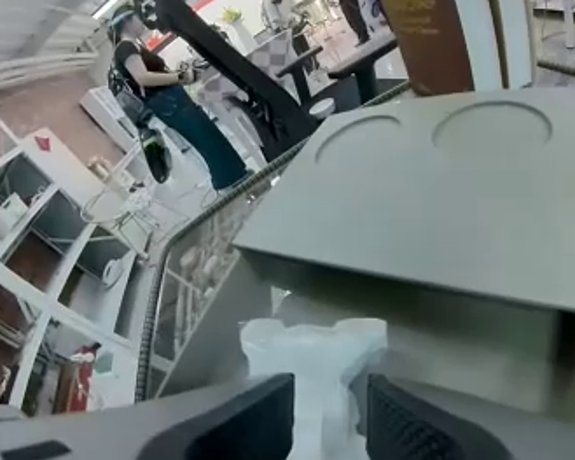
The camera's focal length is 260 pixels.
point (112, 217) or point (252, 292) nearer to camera point (252, 292)
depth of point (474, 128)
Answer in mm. 147
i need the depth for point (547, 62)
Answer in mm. 212
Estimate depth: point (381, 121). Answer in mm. 216
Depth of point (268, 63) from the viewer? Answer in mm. 1350
